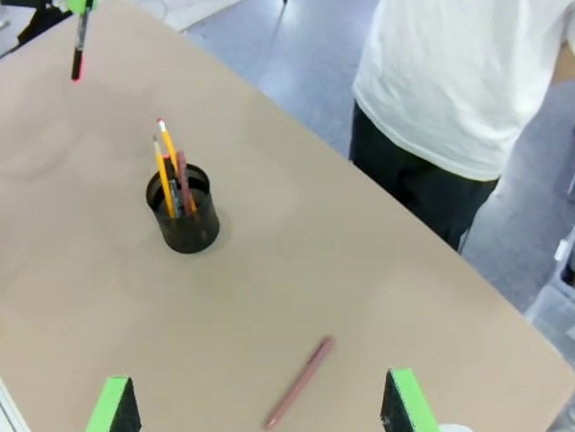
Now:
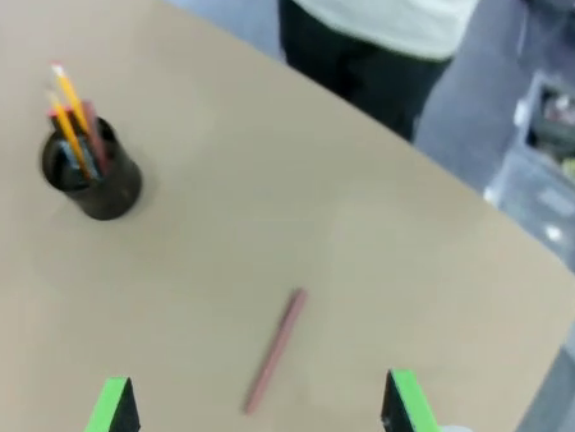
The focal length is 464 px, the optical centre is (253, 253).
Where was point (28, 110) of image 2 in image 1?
[136, 154]
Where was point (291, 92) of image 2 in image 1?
[351, 184]
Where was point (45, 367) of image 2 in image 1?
[103, 358]
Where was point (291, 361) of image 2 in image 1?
[312, 393]
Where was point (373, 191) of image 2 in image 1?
[404, 271]
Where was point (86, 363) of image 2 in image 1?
[140, 362]
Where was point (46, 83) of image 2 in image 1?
[154, 135]
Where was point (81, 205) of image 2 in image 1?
[165, 236]
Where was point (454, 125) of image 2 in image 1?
[499, 255]
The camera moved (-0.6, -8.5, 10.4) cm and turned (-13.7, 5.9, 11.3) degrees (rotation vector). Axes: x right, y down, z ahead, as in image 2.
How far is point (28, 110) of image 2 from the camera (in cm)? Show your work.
In image 1: (136, 154)
Lens distortion: too large to triangulate
Estimated depth ≈ 54.3 cm
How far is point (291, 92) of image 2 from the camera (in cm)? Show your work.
In image 1: (351, 184)
Lens distortion: too large to triangulate
Estimated depth ≈ 53.5 cm
